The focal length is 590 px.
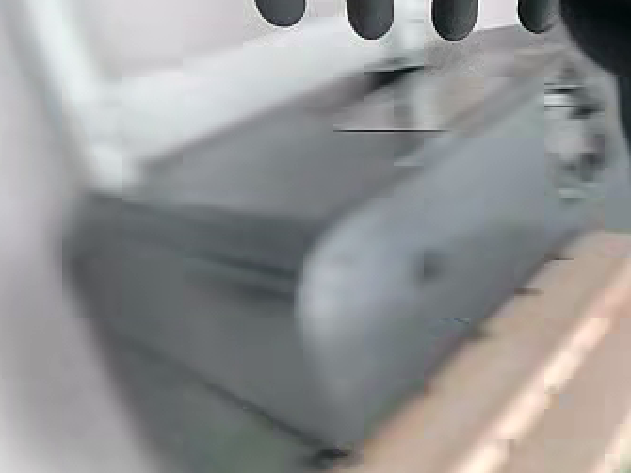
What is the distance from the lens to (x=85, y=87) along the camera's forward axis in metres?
0.62

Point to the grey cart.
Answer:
[313,262]

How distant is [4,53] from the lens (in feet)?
1.93

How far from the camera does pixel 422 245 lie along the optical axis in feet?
1.12

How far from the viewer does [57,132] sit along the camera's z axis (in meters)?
0.62

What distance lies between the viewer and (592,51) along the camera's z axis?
0.07 metres

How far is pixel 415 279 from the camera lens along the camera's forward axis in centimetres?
34.2
